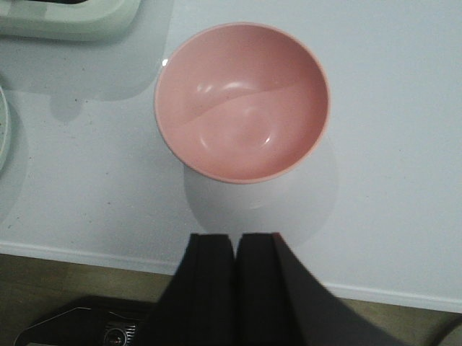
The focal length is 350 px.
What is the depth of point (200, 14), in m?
0.366
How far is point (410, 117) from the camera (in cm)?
32.7
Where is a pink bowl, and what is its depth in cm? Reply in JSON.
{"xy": [241, 100], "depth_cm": 32.5}
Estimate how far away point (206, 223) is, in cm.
30.5
